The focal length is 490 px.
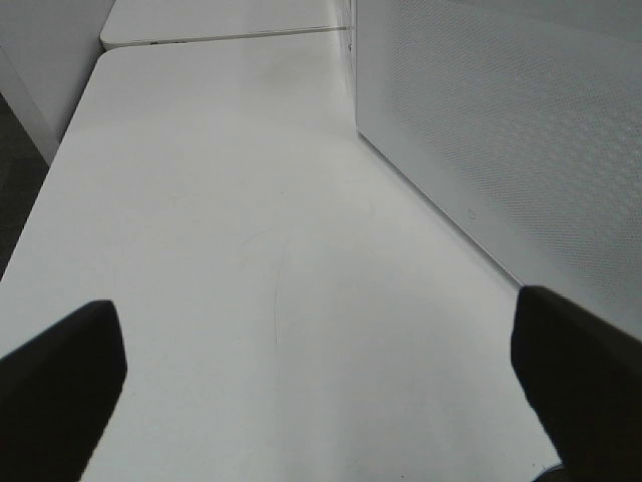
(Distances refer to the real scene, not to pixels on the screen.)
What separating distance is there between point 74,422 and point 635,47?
0.916ft

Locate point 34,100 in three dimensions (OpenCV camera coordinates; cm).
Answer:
(-31.9, -13.3, 56.1)

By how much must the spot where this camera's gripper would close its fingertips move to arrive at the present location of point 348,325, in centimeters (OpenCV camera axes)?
(2.4, 5.3, 27.5)

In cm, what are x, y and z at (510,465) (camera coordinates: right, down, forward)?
(12.4, 15.9, 32.4)

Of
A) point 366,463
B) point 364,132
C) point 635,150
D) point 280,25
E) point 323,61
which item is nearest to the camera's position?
point 635,150

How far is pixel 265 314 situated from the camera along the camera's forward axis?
16.04 inches

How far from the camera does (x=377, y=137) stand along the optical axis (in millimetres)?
511

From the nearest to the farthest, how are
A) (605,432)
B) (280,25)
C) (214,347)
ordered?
(605,432)
(214,347)
(280,25)

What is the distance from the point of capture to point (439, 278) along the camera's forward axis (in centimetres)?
41.8

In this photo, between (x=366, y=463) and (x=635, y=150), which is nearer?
(x=635, y=150)

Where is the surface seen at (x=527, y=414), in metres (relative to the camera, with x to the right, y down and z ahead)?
(0.143, 0.134, 0.343)

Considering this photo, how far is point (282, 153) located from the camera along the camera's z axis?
53.5cm

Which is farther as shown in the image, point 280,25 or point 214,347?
point 280,25

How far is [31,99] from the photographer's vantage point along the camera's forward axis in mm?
559

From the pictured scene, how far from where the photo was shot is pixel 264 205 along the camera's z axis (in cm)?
48.8

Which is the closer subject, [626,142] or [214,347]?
[626,142]

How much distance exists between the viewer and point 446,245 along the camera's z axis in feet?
1.445

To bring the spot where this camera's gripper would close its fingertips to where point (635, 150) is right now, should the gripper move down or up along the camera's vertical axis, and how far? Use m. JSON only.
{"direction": "up", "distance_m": 0.069}

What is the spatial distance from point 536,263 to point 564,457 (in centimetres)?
30.0

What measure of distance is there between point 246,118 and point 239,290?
23.6 cm

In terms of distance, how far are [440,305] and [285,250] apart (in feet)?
0.472

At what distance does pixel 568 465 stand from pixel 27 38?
636 millimetres

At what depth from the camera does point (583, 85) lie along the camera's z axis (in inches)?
11.01

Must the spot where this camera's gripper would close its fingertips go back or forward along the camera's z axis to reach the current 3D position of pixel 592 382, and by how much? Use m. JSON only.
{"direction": "back", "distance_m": 0.029}

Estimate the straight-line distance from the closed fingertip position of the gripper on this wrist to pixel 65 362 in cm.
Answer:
5.5

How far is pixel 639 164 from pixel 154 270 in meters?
0.372

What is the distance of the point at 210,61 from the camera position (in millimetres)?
664
